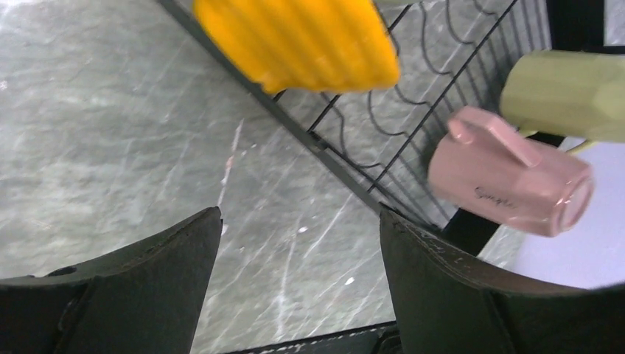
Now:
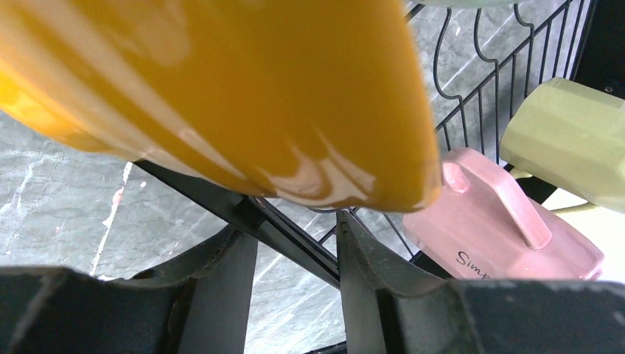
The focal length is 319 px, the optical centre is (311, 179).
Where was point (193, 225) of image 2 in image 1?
[274, 185]
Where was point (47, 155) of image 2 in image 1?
[195, 133]
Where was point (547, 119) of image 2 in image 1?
[529, 80]
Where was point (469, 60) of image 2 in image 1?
[456, 48]
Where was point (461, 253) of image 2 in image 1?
[478, 188]
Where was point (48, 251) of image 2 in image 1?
[192, 200]
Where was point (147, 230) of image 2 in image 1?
[247, 188]
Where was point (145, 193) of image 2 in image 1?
[245, 159]
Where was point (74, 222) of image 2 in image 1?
[206, 180]
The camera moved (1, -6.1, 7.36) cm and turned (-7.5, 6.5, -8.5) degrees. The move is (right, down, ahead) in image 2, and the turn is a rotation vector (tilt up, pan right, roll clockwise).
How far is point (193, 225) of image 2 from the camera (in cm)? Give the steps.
Match in image 1: (274, 185)
Lens distortion: small
Corrected for the turn = (274, 185) rotated by (7.5, -6.5, 8.5) degrees = (239, 134)
Shift in y = 134 − 225 = -91 px
Pixels from centre = 134 − 179 = -45 px
Depth = (focal length × move down − pixels from centre × move ahead) / shift = (319 × (-6.1) − (-45) × 7.36) / (-91) = (-1945.9 − (-331.2)) / (-91) = -1614.7 / (-91) = 17.7 cm
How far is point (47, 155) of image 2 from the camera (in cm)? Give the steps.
Match in image 1: (195, 133)
Lens distortion: small
Corrected for the turn = (195, 133) rotated by (7.5, -6.5, 8.5) degrees = (160, 65)
Shift in x = 160 − 47 = 113 px
Pixels from centre = 160 − 311 = -151 px
Depth = (focal length × move right − pixels from centre × move ahead) / shift = (319 × 1 − (-151) × 7.36) / 113 = (319 − (-1111.36)) / 113 = 1430.36 / 113 = 12.7 cm
